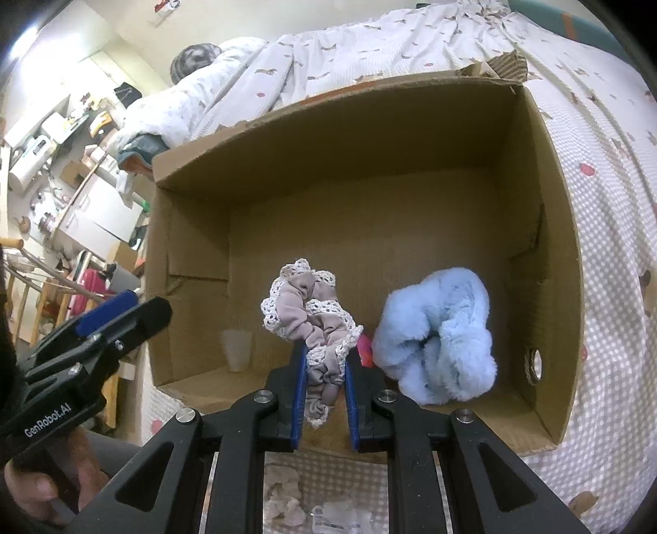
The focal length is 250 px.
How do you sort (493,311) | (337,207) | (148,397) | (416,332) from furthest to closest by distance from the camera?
(148,397) → (337,207) → (493,311) → (416,332)

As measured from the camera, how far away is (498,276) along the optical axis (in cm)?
16.0

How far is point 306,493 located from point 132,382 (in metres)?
1.559

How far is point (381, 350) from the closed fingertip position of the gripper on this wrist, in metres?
0.037

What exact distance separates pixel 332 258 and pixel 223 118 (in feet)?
1.701

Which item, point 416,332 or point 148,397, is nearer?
point 416,332

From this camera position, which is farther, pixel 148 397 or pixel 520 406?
pixel 148 397

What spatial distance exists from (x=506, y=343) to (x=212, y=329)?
268mm

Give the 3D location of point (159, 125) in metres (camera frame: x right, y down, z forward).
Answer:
(-0.372, -0.354, 0.386)

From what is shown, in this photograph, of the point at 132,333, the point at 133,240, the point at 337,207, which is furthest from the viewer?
the point at 133,240

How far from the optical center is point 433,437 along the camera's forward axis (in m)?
0.063

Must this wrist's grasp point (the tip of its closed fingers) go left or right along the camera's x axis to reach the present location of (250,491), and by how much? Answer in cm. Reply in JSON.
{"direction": "left", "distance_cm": 1.9}

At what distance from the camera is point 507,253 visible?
0.516ft

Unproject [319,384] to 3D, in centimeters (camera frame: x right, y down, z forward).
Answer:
(-0.3, 4.5, 10.8)

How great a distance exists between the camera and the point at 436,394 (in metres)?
0.139

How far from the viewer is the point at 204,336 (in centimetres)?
22.9

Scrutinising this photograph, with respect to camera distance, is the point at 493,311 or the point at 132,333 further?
the point at 493,311

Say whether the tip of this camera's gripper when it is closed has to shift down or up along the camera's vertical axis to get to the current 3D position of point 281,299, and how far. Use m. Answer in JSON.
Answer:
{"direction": "up", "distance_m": 0.029}

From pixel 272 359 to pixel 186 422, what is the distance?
173 millimetres

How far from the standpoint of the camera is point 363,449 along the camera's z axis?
0.215 feet

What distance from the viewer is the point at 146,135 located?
1.223 ft

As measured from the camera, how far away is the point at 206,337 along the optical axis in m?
0.231

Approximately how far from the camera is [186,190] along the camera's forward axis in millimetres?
198

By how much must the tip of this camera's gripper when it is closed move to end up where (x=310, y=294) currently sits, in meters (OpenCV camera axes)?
(-0.010, -0.031, 0.003)

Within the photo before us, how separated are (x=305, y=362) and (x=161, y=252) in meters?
0.172

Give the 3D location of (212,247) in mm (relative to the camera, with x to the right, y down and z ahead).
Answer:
(-121, -40, 246)

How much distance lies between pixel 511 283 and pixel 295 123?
0.611ft
